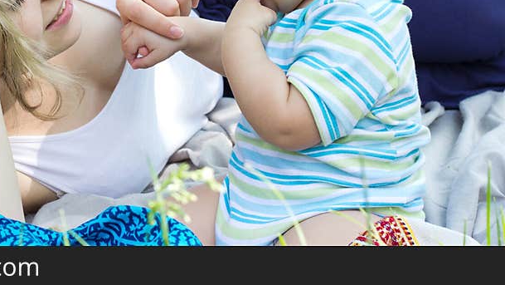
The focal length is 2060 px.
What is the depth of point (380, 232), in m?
1.554
